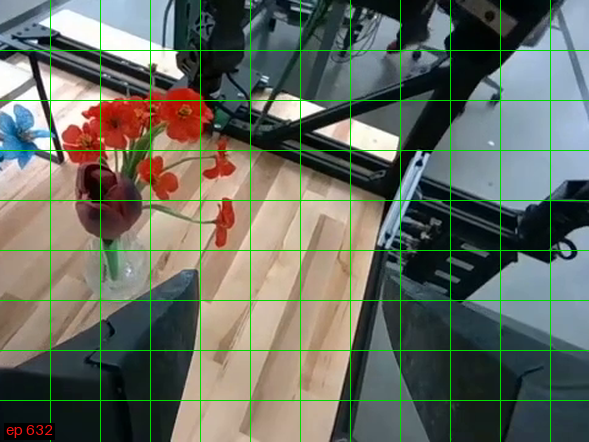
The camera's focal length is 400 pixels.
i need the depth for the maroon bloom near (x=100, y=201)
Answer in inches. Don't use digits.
eight inches
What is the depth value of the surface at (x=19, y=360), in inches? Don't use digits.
fifteen inches
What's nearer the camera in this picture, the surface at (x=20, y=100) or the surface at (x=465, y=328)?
the surface at (x=465, y=328)
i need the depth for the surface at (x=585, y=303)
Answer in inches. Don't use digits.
seventy-six inches
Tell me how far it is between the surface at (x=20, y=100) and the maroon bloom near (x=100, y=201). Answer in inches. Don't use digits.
twenty-three inches
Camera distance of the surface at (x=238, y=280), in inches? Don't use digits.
twenty-one inches
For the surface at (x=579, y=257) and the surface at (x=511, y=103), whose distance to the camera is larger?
the surface at (x=511, y=103)
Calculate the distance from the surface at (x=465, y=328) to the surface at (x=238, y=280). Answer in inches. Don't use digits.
eighteen inches
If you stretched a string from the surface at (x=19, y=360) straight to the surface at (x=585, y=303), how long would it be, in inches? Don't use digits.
eighty-eight inches
